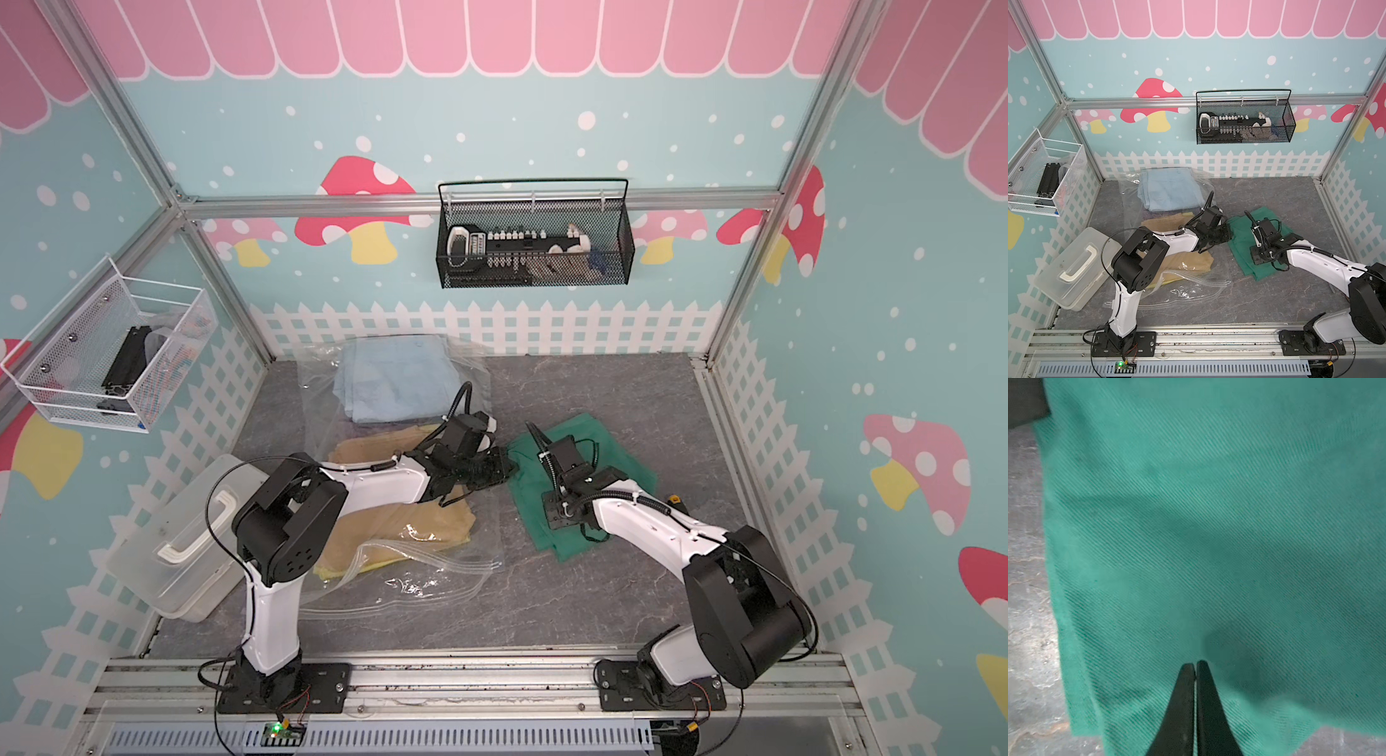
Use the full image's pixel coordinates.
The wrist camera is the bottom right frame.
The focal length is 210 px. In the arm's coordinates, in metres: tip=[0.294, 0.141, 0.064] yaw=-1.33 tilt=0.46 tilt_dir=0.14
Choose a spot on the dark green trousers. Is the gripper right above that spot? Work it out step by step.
Dark green trousers: at (1257, 509)
Going straight down, the gripper lands at: (1194, 660)
Gap right in the picture: about 0.031 m
Gap up in the picture: about 0.075 m
Picture right, in the arm's axes = (cos(yaw), sin(yaw)) = (cos(-1.33), sin(-1.33)) = (0.238, -0.971)
Picture up, in the arm's axes = (-sin(yaw), cos(yaw)) = (0.971, 0.238)
Move = gap right * picture right + gap up * picture up = 0.031 * (0.238, -0.971) + 0.075 * (0.971, 0.238) = (0.080, -0.012) m
Goal = tip + move = (0.294, 0.141) + (0.080, -0.012) = (0.374, 0.129) m
Distance to move = sqrt(0.080^2 + (-0.012)^2) = 0.081 m
Lined up (within 0.02 m)? 0.081 >= 0.02, so no
